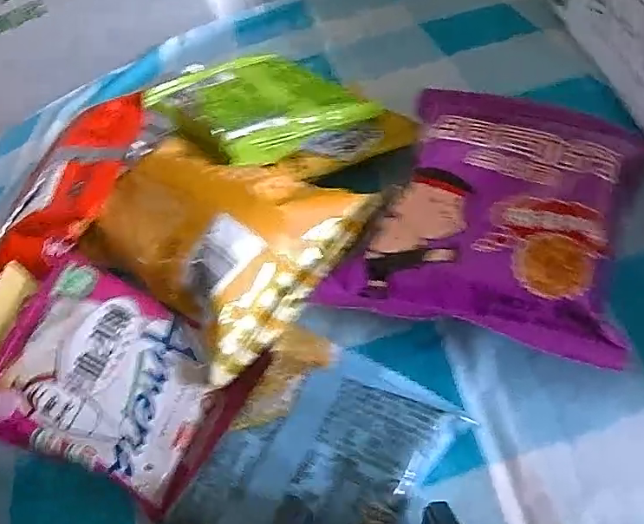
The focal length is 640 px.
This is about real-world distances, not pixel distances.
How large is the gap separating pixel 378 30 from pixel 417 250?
0.758 ft

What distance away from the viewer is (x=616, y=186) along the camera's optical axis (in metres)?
0.199

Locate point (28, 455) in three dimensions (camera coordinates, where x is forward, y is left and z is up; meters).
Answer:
(0.222, 0.114, -0.071)

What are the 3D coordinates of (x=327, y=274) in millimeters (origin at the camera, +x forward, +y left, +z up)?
(195, -2, -4)

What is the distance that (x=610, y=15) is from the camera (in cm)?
22.9

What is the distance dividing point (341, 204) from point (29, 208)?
0.124 meters

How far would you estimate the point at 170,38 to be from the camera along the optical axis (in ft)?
1.572

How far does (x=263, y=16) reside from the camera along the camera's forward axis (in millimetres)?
447

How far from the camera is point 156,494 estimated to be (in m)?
0.179

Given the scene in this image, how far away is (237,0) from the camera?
472mm

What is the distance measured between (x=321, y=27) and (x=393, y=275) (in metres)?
0.266

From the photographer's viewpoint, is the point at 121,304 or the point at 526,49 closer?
the point at 121,304

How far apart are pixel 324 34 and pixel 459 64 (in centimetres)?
11.1

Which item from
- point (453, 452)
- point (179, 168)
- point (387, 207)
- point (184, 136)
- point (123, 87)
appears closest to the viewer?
point (453, 452)

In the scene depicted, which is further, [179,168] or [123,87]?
[123,87]

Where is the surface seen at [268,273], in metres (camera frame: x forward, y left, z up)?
(0.192, 0.016, -0.003)

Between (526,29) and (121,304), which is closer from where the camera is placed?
(121,304)

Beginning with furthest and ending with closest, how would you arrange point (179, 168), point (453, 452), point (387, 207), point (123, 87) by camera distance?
point (123, 87)
point (179, 168)
point (387, 207)
point (453, 452)

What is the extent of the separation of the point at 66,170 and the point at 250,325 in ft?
0.367

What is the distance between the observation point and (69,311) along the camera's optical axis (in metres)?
0.212

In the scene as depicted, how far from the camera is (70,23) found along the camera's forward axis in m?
0.486

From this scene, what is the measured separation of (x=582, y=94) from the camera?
26.7cm

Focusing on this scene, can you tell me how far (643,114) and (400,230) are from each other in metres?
0.115
